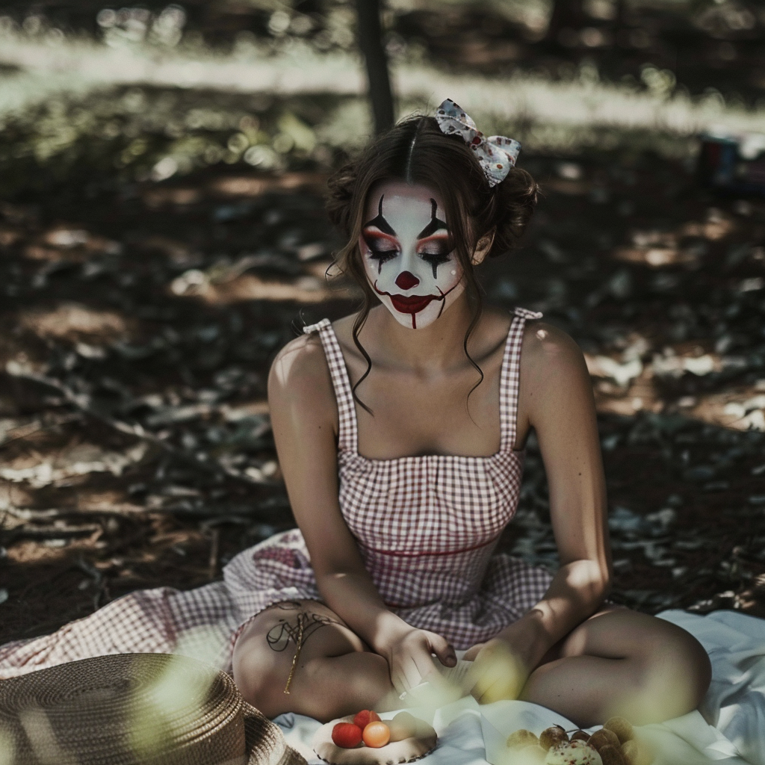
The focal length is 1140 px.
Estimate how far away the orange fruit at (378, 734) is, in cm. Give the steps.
Edge pixels: (362, 734), (390, 734)
Physical span ~ 6.1 cm
Span in the image = 390 - 362 = 28 px
Depth = focal length * physical span / span in the image = 1140 * 6.1 / 28 = 248.4 cm
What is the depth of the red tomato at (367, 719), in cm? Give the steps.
Edge pixels: (354, 724), (375, 712)
Physical span ~ 5.3 cm
Span in the image = sqrt((375 - 354)**2 + (724 - 712)**2) = 24 px
Depth = focal length * physical span / span in the image = 1140 * 5.3 / 24 = 251.8 cm
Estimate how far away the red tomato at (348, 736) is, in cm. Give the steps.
Edge pixels: (331, 735), (362, 735)
Physical span ~ 6.7 cm
Span in the image = 362 - 331 = 31 px
Depth = focal length * physical span / span in the image = 1140 * 6.7 / 31 = 246.4 cm
